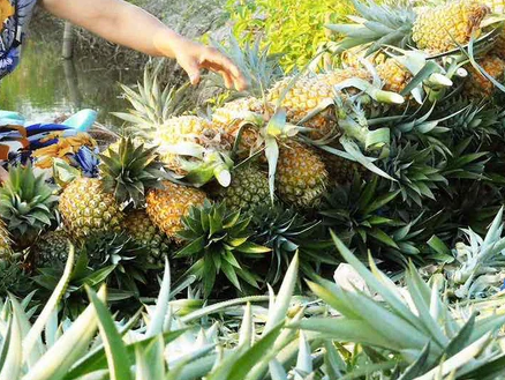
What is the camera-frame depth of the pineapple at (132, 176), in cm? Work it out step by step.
Edge pixels: (152, 146), (117, 201)
Actual size parallel to the image plane ≈ 15.8 cm
Size in pixels = sqrt((152 - 117)^2 + (201 - 146)^2) = 65 px
Focal length ≈ 1040 px
Depth = focal length * actual size / size in pixels = 1040 * 15.8 / 65 = 252.8 cm
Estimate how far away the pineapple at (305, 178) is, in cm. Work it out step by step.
Edge pixels: (299, 142), (299, 208)
Actual size parallel to the image plane ≈ 17.3 cm
Size in pixels = 208 - 142 = 66 px
Depth = focal length * actual size / size in pixels = 1040 * 17.3 / 66 = 272.6 cm
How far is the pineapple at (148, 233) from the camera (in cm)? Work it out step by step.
Edge pixels: (126, 212), (161, 263)
Actual size parallel to the image plane ≈ 15.1 cm
Size in pixels = sqrt((161 - 126)^2 + (263 - 212)^2) = 62 px
Depth = focal length * actual size / size in pixels = 1040 * 15.1 / 62 = 253.3 cm
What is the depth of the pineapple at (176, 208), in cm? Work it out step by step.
Edge pixels: (202, 191), (170, 240)
Actual size parallel to the image plane ≈ 14.4 cm
Size in pixels = sqrt((202 - 170)^2 + (240 - 191)^2) = 59 px
Depth = focal length * actual size / size in pixels = 1040 * 14.4 / 59 = 253.8 cm
